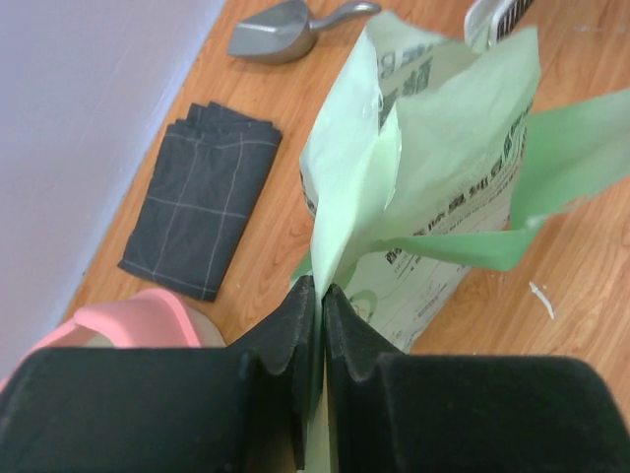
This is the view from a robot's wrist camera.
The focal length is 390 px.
How far is pixel (312, 173) from pixel (165, 14) (centimeters)? Use a full sentence. Between pixel (312, 173) and pixel (165, 14), the distance is 59.3 centimetres.
How far is pixel (104, 431) from pixel (368, 285) (centimeters)? Use a full sentence. Between pixel (104, 431) and pixel (368, 285), the distance is 14.6 centimetres.
How far is pixel (120, 433) from pixel (481, 419) (centimeters)? Use a full sentence. Between pixel (120, 433) and pixel (481, 419), the distance is 2.9 centimetres.
Pixel (312, 173) is it farther from camera than pixel (177, 320)? (Y/N) N
Give the depth of pixel (165, 14) relative to the camera. In centimeters, please. Use a full sentence. The distance from the camera to pixel (165, 14) is 58.9 centimetres.
Range to pixel (481, 419) (centimeters)? Use a full sentence. In this image, the depth of pixel (481, 419) is roughly 3.1 centimetres.
